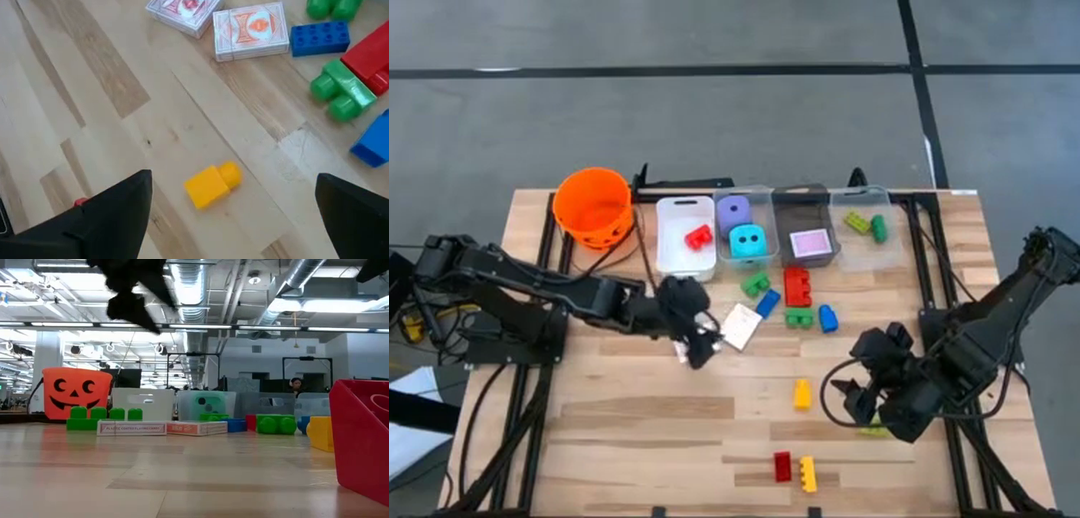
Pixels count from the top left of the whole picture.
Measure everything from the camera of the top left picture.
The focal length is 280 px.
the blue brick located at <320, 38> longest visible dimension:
6.7 centimetres
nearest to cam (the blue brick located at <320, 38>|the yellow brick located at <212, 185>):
the yellow brick
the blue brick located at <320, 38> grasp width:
3.7 centimetres
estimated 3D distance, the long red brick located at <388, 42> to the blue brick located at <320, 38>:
7.1 centimetres
